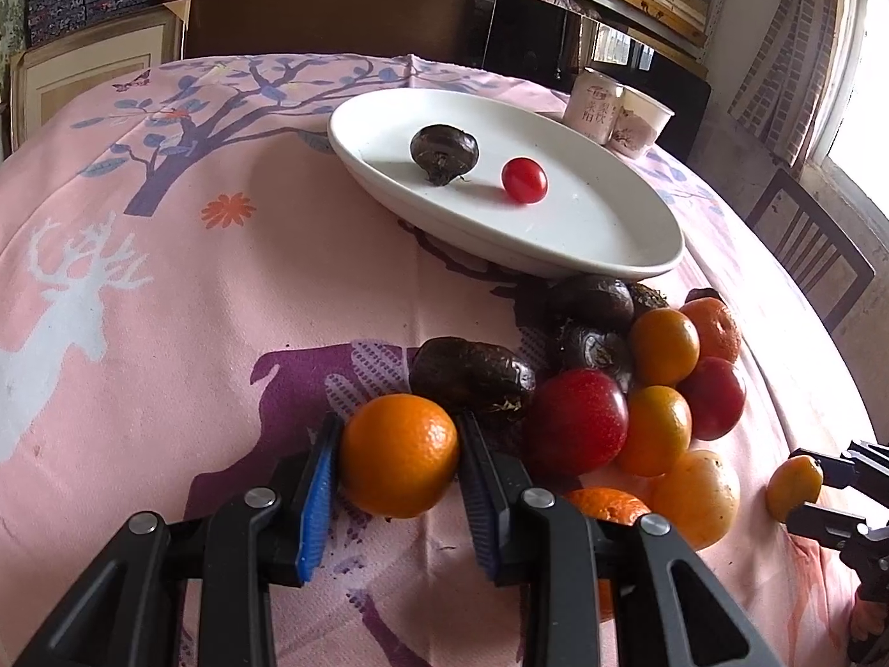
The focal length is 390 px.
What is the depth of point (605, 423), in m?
0.114
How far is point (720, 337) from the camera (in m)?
0.154
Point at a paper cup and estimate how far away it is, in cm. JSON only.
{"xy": [638, 121], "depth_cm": 36.5}
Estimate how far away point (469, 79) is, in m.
0.474
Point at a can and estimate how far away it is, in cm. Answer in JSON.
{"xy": [592, 106], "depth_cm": 36.8}
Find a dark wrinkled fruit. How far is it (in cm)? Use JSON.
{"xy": [470, 372], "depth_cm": 12.0}
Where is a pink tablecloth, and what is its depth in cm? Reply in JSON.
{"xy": [147, 303], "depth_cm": 15.4}
